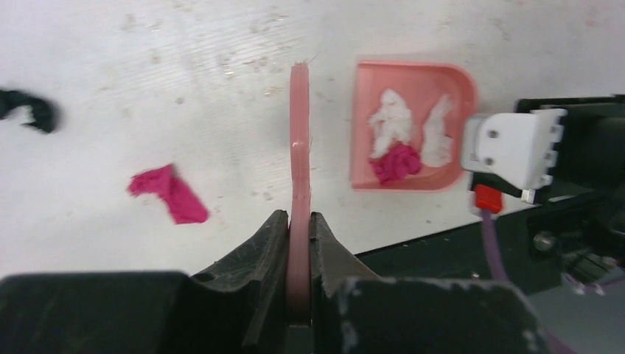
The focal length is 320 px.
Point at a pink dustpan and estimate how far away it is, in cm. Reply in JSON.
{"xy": [421, 81], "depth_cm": 36.8}
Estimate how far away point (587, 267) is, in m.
0.468
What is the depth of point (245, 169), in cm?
37.5
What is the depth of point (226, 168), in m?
0.373
